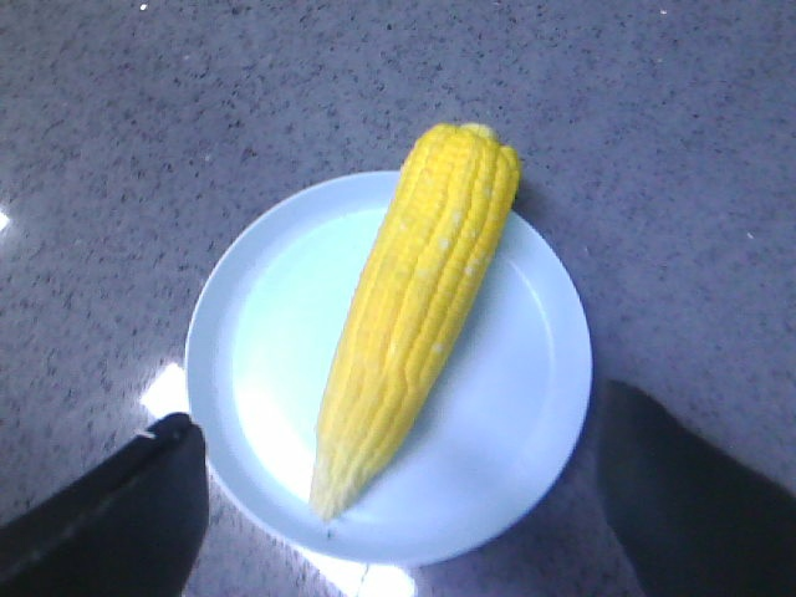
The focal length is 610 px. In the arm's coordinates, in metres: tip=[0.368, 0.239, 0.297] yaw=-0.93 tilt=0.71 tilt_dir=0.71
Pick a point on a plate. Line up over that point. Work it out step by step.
Plate: pixel (490, 442)
Where the gripper would land: (431, 482)
Gap right in the picture ≈ 0.028 m
Gap up in the picture ≈ 0.018 m
Picture right, in the arm's axes = (cos(yaw), sin(yaw)) = (cos(-0.93), sin(-0.93)) = (0.598, -0.802)
Picture up, in the arm's axes = (-sin(yaw), cos(yaw)) = (0.802, 0.598)
Move = gap right × picture right + gap up × picture up = 0.028 × (0.598, -0.802) + 0.018 × (0.802, 0.598) = (0.031, -0.012) m
New position = tip + move = (0.368, 0.239) + (0.031, -0.012) = (0.399, 0.227) m
Distance to move = √(0.031² + (-0.012)²) = 0.033 m
Lined up before the move (within 0.02 m)? 0.033 ≥ 0.02, so no
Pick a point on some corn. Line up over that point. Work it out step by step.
Corn: pixel (440, 230)
Where the gripper would land: (431, 482)
Gap right in the picture ≈ 0.009 m
Gap up in the picture ≈ 0.096 m
Picture right, in the arm's axes = (cos(yaw), sin(yaw)) = (cos(-0.93), sin(-0.93)) = (0.598, -0.802)
Picture up, in the arm's axes = (-sin(yaw), cos(yaw)) = (0.802, 0.598)
Move = gap right × picture right + gap up × picture up = 0.009 × (0.598, -0.802) + 0.096 × (0.802, 0.598) = (0.082, 0.050) m
New position = tip + move = (0.368, 0.239) + (0.082, 0.050) = (0.450, 0.289) m
Distance to move = √(0.082² + 0.050²) = 0.096 m
Lined up before the move (within 0.02 m)? 0.096 ≥ 0.02, so no
